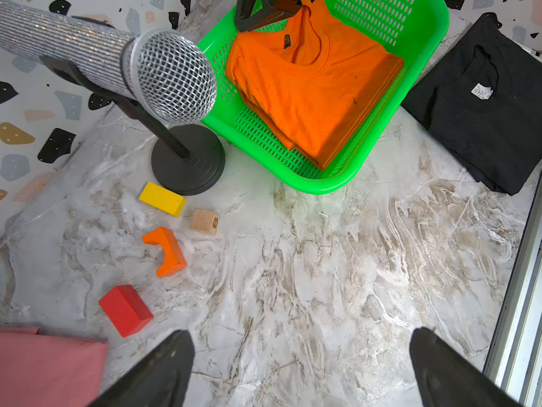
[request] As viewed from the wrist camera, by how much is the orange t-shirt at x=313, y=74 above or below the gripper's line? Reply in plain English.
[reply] You need 106 millimetres up.
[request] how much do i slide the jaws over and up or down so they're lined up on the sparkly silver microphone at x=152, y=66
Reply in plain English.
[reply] 88 millimetres left and 98 millimetres up should do it.
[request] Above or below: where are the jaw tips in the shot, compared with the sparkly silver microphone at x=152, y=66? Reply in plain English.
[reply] The jaw tips appear below the sparkly silver microphone at x=152, y=66 in the shot.
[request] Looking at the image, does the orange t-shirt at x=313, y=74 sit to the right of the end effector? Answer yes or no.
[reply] Yes.
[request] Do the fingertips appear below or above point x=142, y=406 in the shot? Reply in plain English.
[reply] In the shot, the fingertips are above point x=142, y=406.
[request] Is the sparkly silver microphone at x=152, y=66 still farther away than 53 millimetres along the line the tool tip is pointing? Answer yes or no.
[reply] Yes.
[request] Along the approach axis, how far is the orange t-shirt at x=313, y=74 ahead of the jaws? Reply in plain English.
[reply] Looks like 381 millimetres.
